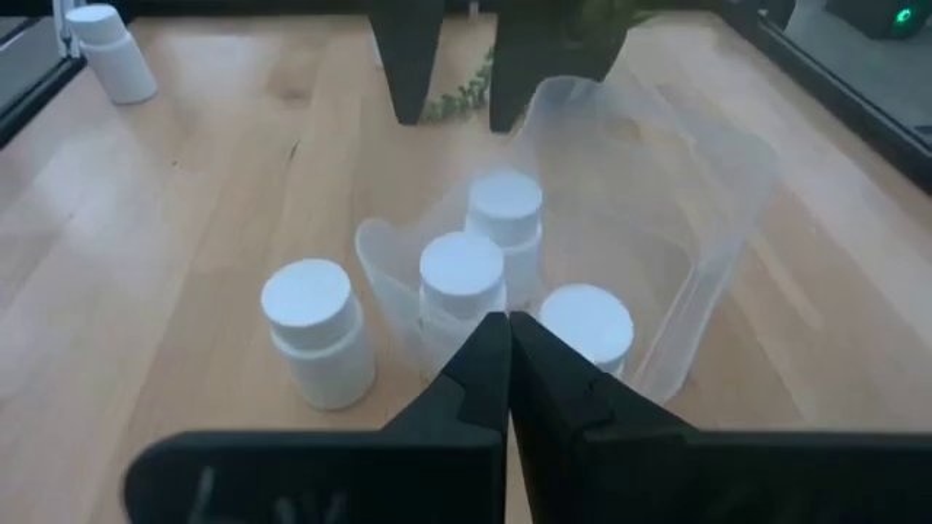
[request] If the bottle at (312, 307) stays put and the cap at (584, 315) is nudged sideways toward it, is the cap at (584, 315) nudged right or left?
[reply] left
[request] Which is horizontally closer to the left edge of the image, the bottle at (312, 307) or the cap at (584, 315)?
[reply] the bottle
